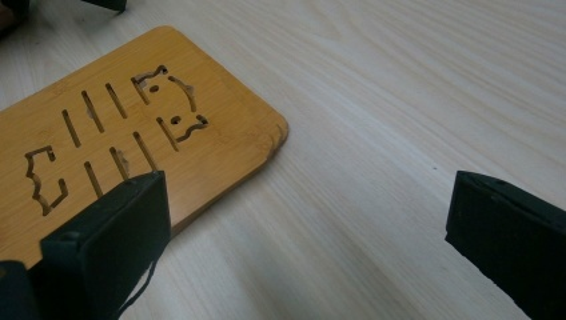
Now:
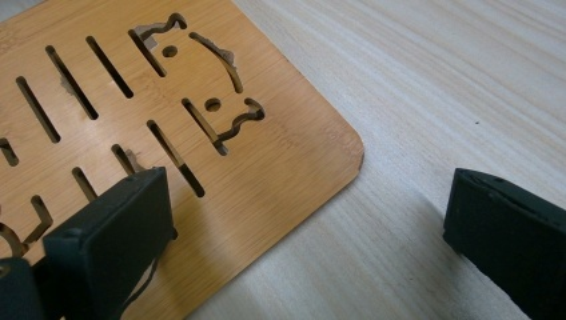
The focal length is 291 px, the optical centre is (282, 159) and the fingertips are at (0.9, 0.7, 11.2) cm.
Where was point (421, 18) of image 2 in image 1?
[386, 76]
